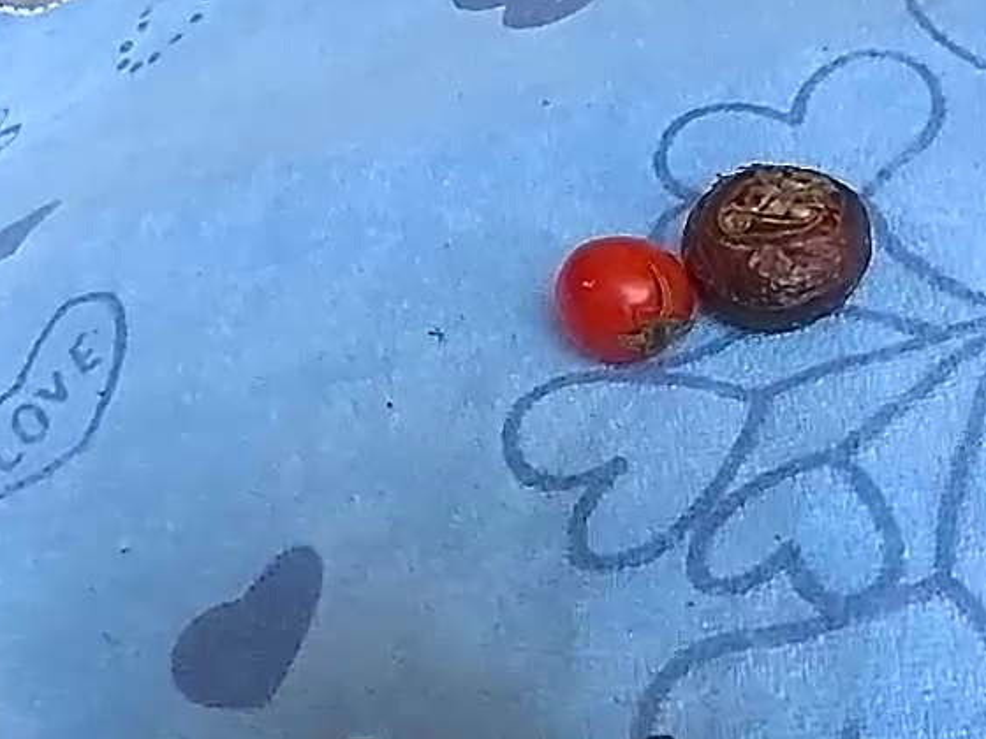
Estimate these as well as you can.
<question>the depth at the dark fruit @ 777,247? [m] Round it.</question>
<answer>0.20 meters</answer>
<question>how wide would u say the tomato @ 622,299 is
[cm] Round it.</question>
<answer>3 centimeters</answer>
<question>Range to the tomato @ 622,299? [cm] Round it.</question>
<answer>21 centimeters</answer>
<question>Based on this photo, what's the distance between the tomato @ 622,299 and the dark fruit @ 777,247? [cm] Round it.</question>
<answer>3 centimeters</answer>
